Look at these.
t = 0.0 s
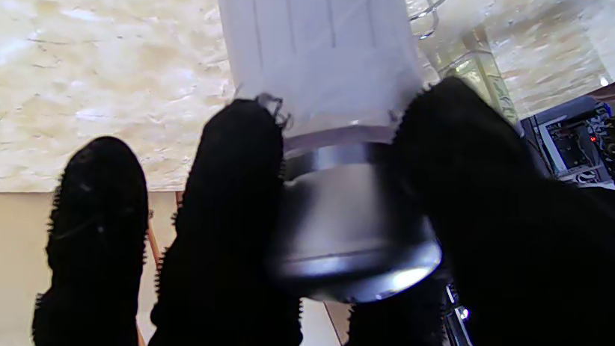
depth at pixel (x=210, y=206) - 0.082 m
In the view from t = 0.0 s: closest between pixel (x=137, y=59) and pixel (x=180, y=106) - pixel (x=137, y=59)
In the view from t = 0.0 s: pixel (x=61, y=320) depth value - 0.089 m
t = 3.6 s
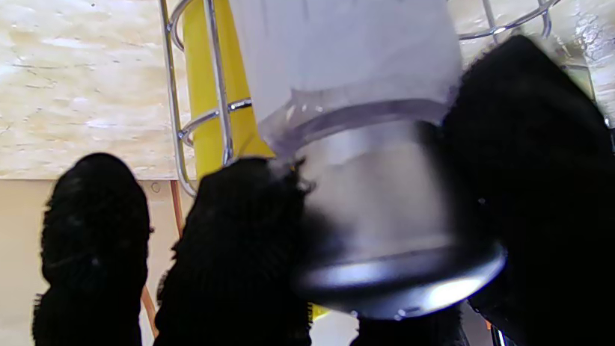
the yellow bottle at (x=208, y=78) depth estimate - 0.120 m
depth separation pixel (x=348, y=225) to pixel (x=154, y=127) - 0.260 m
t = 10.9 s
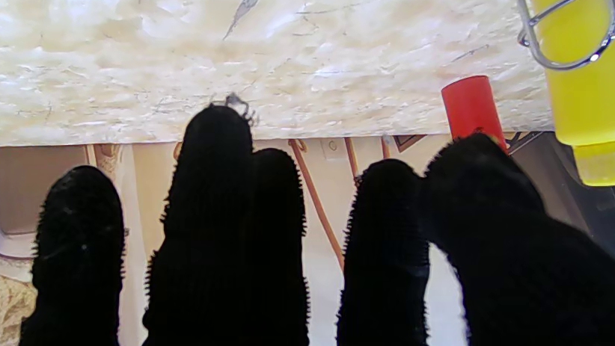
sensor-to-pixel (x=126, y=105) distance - 0.342 m
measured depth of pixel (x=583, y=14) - 0.153 m
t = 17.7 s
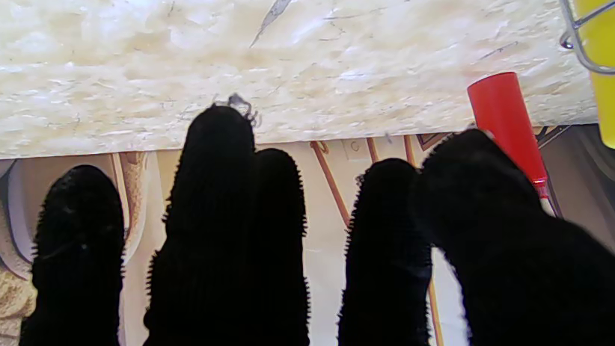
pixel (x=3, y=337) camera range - 0.300 m
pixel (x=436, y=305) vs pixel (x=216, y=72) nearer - pixel (x=216, y=72)
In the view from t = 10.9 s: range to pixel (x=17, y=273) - 0.327 m
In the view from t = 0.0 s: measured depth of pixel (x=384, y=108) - 0.100 m
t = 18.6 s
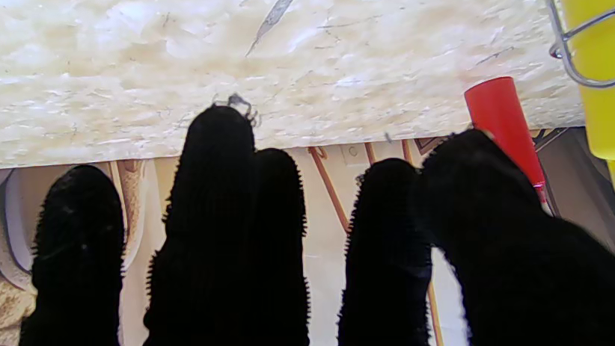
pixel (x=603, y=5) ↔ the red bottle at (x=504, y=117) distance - 0.296 m
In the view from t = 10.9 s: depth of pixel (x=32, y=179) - 0.368 m
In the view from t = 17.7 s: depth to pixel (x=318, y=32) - 0.275 m
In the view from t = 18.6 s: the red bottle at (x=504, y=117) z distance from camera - 0.435 m
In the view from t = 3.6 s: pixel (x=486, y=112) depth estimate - 0.077 m
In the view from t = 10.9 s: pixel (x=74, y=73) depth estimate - 0.274 m
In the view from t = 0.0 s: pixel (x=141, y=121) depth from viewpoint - 0.360 m
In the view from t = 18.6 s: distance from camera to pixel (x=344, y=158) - 0.595 m
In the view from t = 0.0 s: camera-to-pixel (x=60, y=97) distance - 0.285 m
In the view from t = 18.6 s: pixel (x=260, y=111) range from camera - 0.384 m
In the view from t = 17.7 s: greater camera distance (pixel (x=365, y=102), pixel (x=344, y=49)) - pixel (x=365, y=102)
